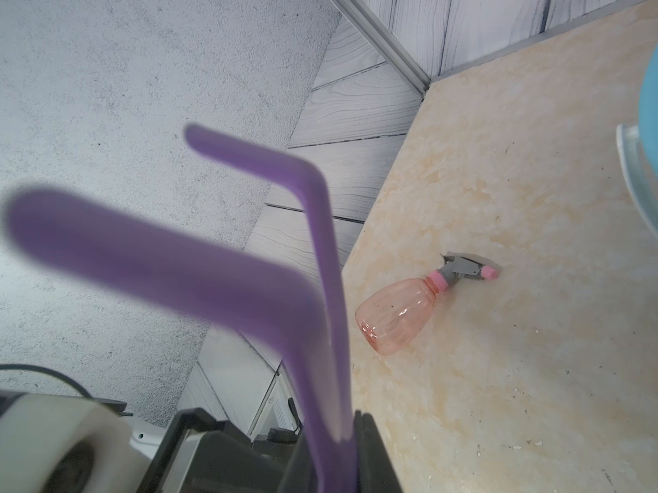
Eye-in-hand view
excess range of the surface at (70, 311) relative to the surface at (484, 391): 24.1 cm
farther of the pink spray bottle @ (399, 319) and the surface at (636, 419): the pink spray bottle @ (399, 319)
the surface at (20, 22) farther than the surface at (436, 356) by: 6.9 cm
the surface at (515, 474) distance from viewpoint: 25.6 cm
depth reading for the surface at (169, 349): 63.5 cm
